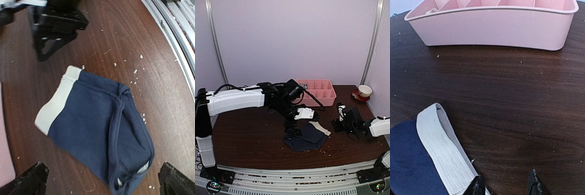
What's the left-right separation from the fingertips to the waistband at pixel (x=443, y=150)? left by 0.073m
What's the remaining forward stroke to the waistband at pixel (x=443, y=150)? about 0.060m
